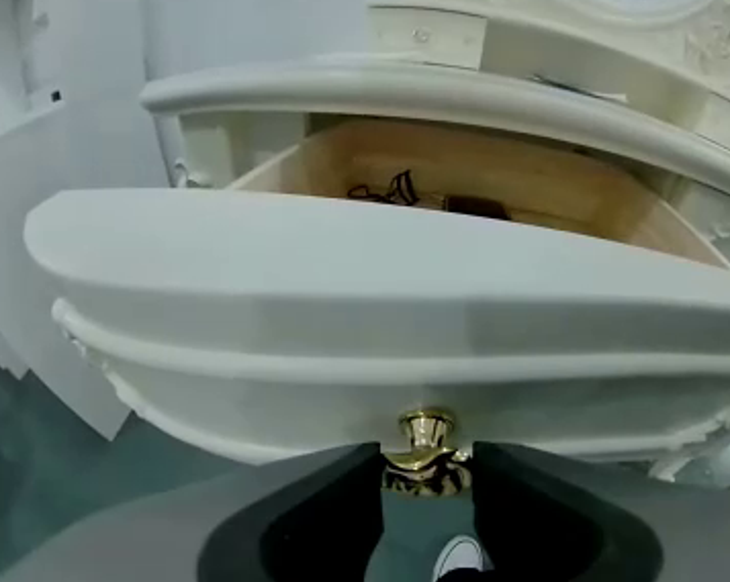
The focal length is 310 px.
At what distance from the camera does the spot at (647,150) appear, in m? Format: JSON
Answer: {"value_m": 0.153}
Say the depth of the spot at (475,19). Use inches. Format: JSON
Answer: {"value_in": 13.0}
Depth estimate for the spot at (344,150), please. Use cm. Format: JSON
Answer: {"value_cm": 28.4}
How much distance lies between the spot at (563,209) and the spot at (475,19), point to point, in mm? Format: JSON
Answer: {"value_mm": 308}
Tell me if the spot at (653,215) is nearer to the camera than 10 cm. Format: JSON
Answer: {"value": false}
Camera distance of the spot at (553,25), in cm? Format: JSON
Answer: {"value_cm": 30.2}
